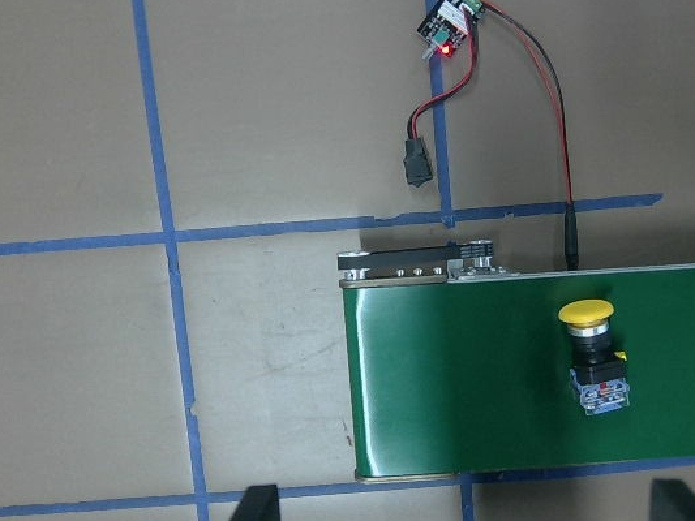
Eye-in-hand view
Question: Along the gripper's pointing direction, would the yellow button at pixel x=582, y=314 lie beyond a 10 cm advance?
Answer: yes

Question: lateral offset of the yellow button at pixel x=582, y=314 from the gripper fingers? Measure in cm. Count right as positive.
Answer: +11.0

